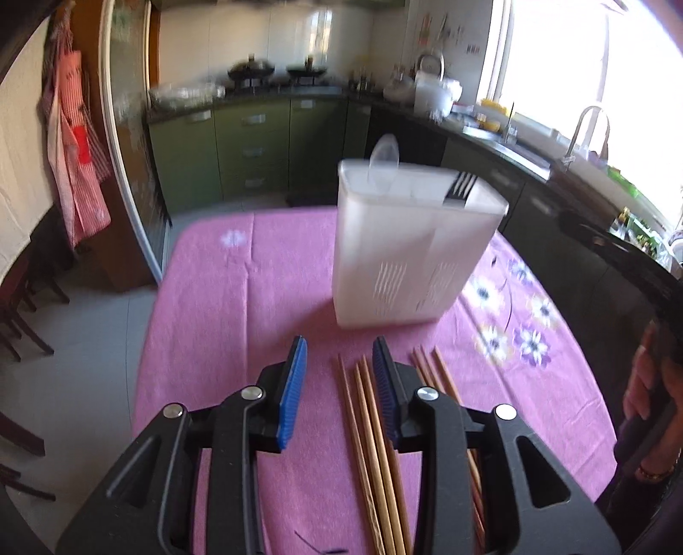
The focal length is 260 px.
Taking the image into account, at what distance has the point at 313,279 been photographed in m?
0.331

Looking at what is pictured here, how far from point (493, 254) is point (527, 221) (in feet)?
1.693

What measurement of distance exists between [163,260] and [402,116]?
151.5 cm

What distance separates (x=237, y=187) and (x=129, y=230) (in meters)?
0.874

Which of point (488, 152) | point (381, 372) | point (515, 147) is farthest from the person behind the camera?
point (515, 147)

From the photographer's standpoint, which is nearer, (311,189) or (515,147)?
(515,147)

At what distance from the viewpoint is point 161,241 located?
4.265 feet

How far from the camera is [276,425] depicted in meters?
0.069

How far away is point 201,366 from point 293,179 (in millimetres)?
1737

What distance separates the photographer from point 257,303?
0.297 metres

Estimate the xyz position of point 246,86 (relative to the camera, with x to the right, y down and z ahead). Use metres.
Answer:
(-0.626, -1.311, 1.343)

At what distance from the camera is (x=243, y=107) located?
4.049 ft

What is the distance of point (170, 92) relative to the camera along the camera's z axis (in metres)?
0.984

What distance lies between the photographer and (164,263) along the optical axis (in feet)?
4.124

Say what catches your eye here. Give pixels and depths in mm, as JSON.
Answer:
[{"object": "pale spoon", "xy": [384, 158], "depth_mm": 201}, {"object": "pink floral tablecloth", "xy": [205, 299], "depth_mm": 292}, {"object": "chopsticks", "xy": [367, 427], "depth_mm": 207}]

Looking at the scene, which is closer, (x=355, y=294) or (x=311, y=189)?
(x=355, y=294)

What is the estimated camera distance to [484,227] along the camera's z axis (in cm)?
19.5

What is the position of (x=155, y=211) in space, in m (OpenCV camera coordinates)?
(-1.076, -0.405, 1.235)
